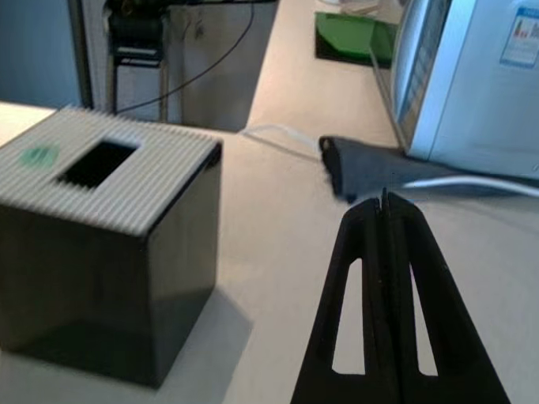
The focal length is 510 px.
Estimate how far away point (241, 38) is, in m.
1.588
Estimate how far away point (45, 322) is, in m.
0.346
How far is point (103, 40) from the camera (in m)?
1.622
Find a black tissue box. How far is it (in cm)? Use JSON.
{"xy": [83, 209], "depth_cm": 30.0}
